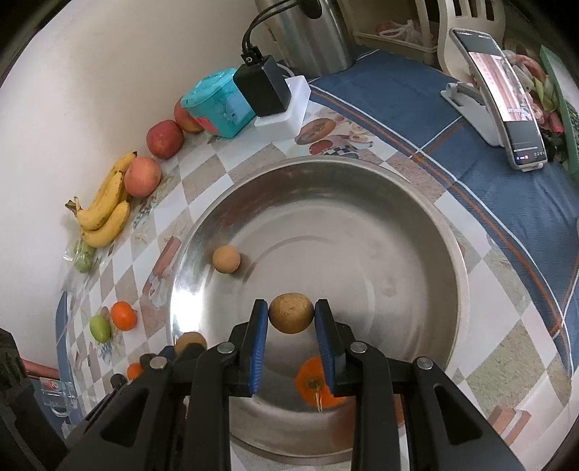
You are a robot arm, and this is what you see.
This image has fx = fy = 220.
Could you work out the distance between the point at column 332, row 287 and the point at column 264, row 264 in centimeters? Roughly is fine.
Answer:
The distance from the point at column 332, row 287 to the point at column 264, row 264 is 6 centimetres.
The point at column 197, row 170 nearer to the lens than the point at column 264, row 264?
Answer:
nope
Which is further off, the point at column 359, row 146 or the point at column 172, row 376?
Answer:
Of the pair the point at column 359, row 146 and the point at column 172, row 376, the one farther out is the point at column 359, row 146.
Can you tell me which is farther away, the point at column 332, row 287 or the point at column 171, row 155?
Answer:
Of the point at column 332, row 287 and the point at column 171, row 155, the more distant from the viewpoint is the point at column 171, row 155.
